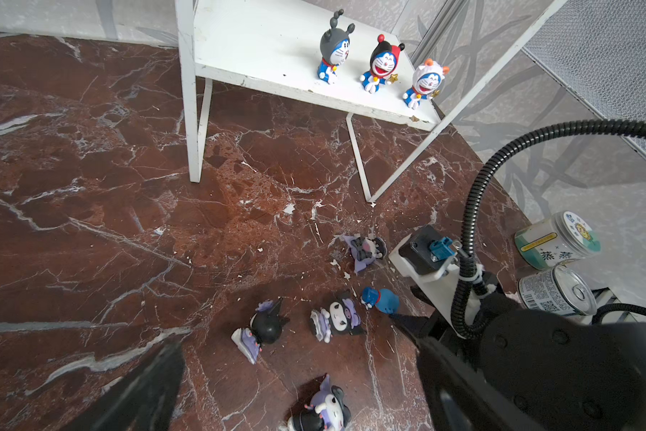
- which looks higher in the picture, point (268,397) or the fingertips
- the fingertips
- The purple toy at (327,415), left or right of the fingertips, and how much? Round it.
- right by 3 cm
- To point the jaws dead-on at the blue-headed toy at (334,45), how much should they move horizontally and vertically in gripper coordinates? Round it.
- right by 4 cm; up by 12 cm
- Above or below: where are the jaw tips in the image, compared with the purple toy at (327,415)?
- above
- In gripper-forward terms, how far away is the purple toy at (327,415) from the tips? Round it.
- 6 cm
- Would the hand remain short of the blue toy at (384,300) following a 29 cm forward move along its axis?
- nope
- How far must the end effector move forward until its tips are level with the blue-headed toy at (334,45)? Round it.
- 21 cm
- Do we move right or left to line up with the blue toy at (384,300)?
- right
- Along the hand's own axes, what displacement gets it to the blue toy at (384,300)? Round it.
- right by 12 cm; down by 16 cm; forward by 18 cm
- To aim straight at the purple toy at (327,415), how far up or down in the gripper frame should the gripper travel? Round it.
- down by 17 cm
